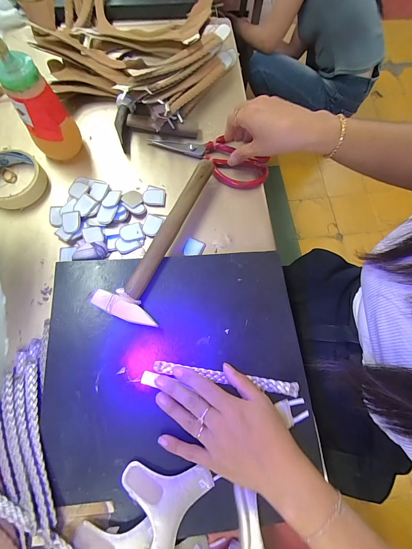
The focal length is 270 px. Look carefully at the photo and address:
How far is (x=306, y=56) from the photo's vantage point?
1125mm

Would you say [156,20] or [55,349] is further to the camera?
[156,20]

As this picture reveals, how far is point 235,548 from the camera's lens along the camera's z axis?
285 millimetres

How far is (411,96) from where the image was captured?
1.471 m

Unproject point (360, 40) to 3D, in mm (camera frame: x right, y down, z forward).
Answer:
(551, -832, 947)

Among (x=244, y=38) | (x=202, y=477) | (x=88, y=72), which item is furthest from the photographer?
(x=244, y=38)

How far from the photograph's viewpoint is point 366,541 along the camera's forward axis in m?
0.230

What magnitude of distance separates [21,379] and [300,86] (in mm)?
1265

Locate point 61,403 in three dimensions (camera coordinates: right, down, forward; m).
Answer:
(-0.161, 0.144, 0.298)

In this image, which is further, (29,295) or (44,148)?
(44,148)

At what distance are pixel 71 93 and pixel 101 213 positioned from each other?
0.741 feet

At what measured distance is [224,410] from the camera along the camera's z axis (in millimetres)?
274

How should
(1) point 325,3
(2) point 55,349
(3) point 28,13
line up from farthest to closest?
(1) point 325,3
(3) point 28,13
(2) point 55,349

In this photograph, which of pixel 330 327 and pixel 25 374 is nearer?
pixel 25 374

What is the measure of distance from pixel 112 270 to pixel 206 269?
123 mm

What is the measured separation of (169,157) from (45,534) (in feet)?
1.578

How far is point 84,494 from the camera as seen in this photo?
274mm

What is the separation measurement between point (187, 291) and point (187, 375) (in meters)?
0.101

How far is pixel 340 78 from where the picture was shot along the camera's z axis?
3.286 ft

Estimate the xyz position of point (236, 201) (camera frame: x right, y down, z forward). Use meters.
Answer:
(0.048, -0.115, 0.417)

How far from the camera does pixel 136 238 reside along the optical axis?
0.380 meters

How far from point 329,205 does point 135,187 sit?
1103 mm

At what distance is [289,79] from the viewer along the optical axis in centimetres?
102.8
